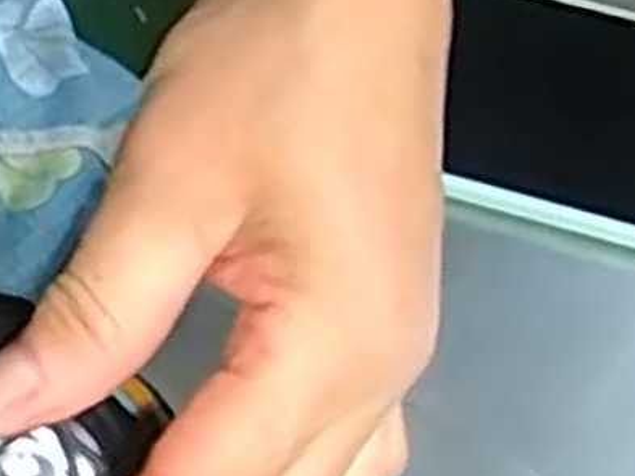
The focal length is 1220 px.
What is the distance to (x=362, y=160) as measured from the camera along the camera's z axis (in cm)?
20.6

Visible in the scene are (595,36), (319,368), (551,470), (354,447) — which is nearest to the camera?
(319,368)

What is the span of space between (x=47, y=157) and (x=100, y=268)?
0.649ft

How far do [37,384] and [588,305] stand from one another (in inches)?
7.25

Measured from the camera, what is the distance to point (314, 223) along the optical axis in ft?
0.663

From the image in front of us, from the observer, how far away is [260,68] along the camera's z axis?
0.675 ft

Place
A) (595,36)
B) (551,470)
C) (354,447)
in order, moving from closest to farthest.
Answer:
(354,447) < (551,470) < (595,36)

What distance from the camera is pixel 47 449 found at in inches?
8.56

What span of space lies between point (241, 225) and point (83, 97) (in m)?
0.225

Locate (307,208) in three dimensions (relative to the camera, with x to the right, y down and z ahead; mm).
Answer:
(-2, -5, 202)

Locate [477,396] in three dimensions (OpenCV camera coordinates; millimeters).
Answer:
(44, 44, 337)

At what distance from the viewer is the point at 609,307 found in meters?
0.344

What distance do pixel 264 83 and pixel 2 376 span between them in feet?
0.217

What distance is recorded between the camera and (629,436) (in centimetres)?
32.9

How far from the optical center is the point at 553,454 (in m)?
0.330

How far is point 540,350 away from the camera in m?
0.341

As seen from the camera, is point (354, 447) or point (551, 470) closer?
point (354, 447)

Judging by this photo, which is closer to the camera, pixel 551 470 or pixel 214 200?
pixel 214 200

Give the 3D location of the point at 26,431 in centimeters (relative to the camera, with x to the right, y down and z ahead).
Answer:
(-5.0, 3.4, 21.5)

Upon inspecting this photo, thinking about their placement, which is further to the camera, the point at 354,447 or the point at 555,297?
the point at 555,297

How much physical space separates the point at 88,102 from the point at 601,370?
0.637ft

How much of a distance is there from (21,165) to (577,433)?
0.195 meters

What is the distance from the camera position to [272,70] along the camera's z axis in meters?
0.206
